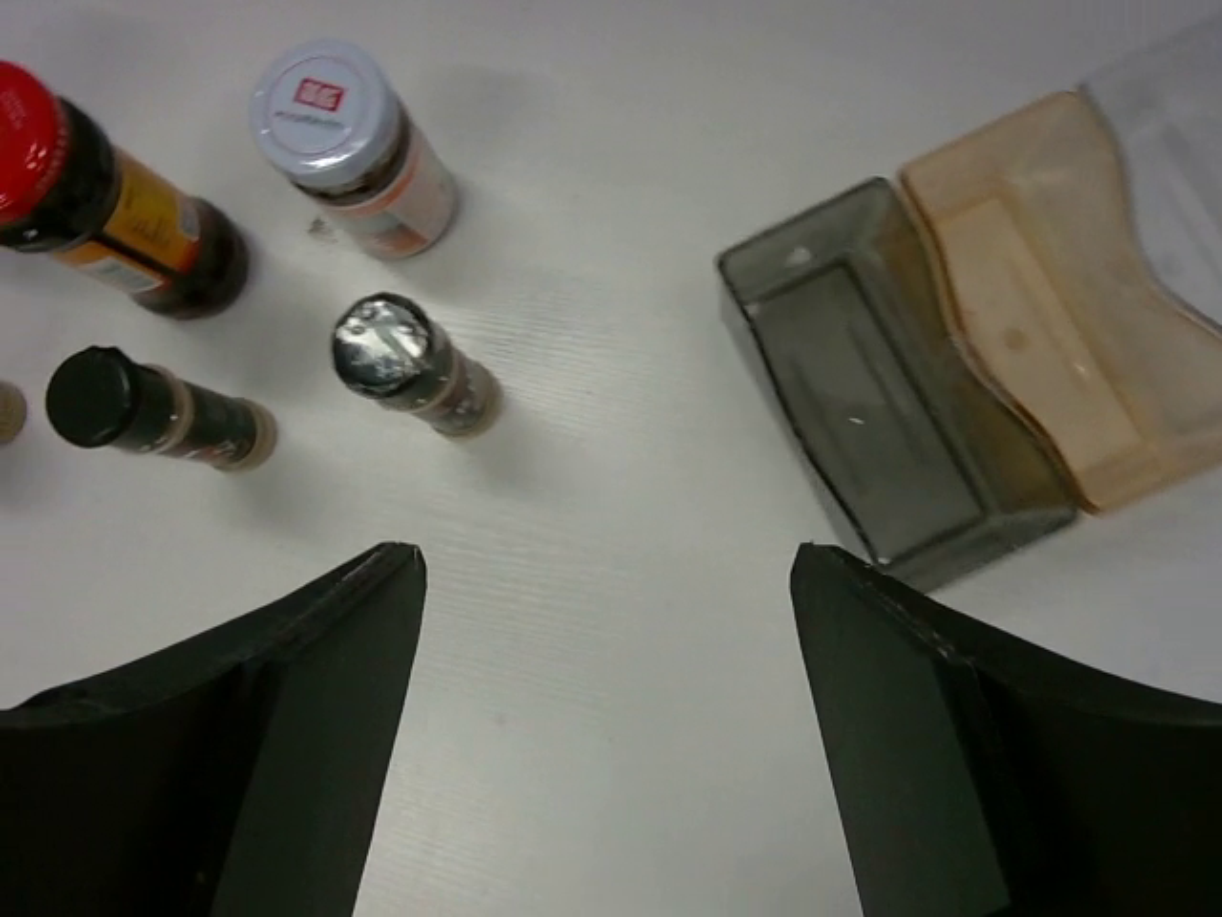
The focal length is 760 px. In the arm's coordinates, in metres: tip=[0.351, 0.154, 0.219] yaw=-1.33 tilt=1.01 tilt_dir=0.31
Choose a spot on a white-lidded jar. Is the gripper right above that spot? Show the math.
White-lidded jar: at (333, 125)
Going straight down, the gripper lands at: (660, 567)
Gap right in the picture ≈ -0.128 m
Gap up in the picture ≈ 0.180 m
Picture right, in the arm's axes = (cos(yaw), sin(yaw)) = (cos(-1.33), sin(-1.33)) = (0.238, -0.971)
Picture up, in the arm's axes = (-sin(yaw), cos(yaw)) = (0.971, 0.238)
Move = gap right × picture right + gap up × picture up = -0.128 × (0.238, -0.971) + 0.180 × (0.971, 0.238) = (0.144, 0.167) m
Target = tip + move = (0.351, 0.154) + (0.144, 0.167) = (0.495, 0.321) m
Distance to move = √(0.144² + 0.167²) = 0.221 m
Lined up (within 0.02 m)? 0.221 ≥ 0.02, so no
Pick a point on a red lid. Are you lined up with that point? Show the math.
Red lid: at (31, 115)
Going straight down, the gripper lands at: (660, 567)
Gap right in the picture ≈ -0.230 m
Gap up in the picture ≈ 0.168 m
Picture right, in the arm's axes = (cos(yaw), sin(yaw)) = (cos(-1.33), sin(-1.33)) = (0.238, -0.971)
Picture up, in the arm's axes = (-sin(yaw), cos(yaw)) = (0.971, 0.238)
Move = gap right × picture right + gap up × picture up = -0.230 × (0.238, -0.971) + 0.168 × (0.971, 0.238) = (0.108, 0.263) m
Target = tip + move = (0.351, 0.154) + (0.108, 0.263) = (0.459, 0.417) m
Distance to move = √(0.108² + 0.263²) = 0.284 m
Lined up (within 0.02 m)? 0.284 ≥ 0.02, so no
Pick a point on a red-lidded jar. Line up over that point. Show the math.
Red-lidded jar: at (86, 205)
Going straight down, the gripper lands at: (660, 567)
Gap right in the picture ≈ -0.227 m
Gap up in the picture ≈ 0.145 m
Picture right, in the arm's axes = (cos(yaw), sin(yaw)) = (cos(-1.33), sin(-1.33)) = (0.238, -0.971)
Picture up, in the arm's axes = (-sin(yaw), cos(yaw)) = (0.971, 0.238)
Move = gap right × picture right + gap up × picture up = -0.227 × (0.238, -0.971) + 0.145 × (0.971, 0.238) = (0.087, 0.255) m
Target = tip + move = (0.351, 0.154) + (0.087, 0.255) = (0.438, 0.409) m
Distance to move = √(0.087² + 0.255²) = 0.269 m
Already lined up (within 0.02 m)? 0.269 ≥ 0.02, so no
